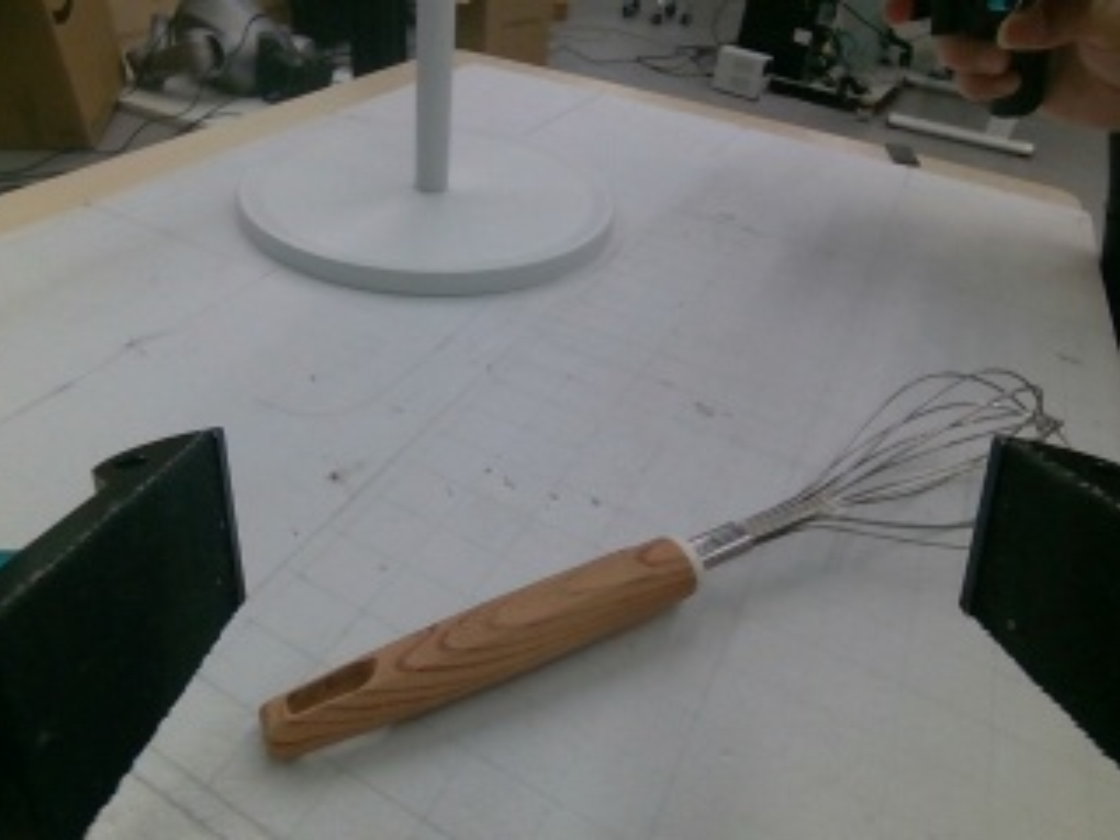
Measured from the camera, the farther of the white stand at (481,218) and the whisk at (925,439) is the white stand.
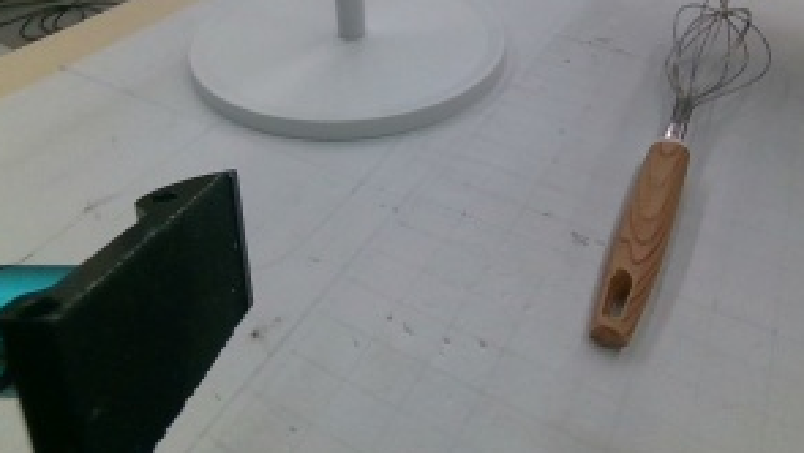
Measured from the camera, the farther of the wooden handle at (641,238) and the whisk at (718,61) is the whisk.
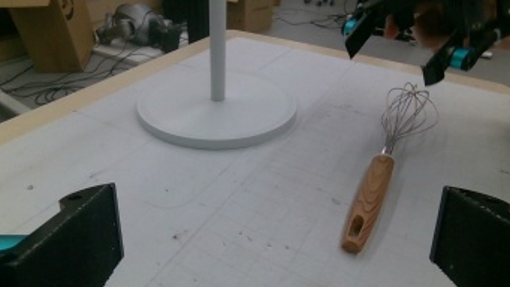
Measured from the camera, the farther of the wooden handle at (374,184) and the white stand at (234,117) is the white stand.
